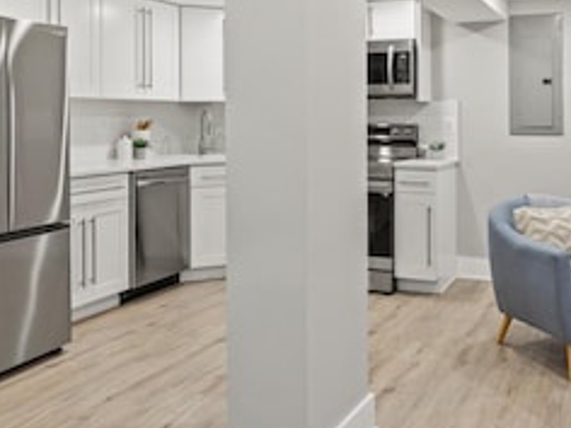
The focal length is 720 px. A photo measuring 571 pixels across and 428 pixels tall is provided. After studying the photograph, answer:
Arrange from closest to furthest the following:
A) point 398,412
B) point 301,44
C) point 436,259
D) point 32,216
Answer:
1. point 301,44
2. point 398,412
3. point 32,216
4. point 436,259

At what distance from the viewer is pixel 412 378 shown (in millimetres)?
3569

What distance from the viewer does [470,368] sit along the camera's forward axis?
12.0 feet

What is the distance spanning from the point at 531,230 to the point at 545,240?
100 millimetres

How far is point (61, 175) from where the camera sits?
13.1ft

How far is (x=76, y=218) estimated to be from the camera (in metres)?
4.67

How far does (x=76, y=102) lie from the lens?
5.26m

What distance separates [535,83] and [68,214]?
3.39 m

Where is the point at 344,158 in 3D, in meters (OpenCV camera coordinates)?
(0.23, -0.21, 2.64)

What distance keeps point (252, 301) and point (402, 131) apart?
339 centimetres

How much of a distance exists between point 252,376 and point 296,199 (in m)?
0.63

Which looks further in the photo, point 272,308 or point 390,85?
point 390,85

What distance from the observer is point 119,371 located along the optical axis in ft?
12.7

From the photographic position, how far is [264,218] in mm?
2448

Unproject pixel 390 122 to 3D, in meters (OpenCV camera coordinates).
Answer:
(0.87, -0.75, 5.68)

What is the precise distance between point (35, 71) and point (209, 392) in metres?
1.81

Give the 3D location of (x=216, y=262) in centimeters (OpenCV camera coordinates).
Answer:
(-50, 35, 572)

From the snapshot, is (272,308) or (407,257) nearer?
(272,308)

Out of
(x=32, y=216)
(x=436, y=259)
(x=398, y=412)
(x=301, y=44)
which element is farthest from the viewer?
(x=436, y=259)

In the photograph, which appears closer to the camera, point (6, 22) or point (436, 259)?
point (6, 22)

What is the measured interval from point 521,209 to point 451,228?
1.36 m

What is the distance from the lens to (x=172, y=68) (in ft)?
18.5

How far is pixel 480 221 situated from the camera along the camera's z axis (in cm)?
554
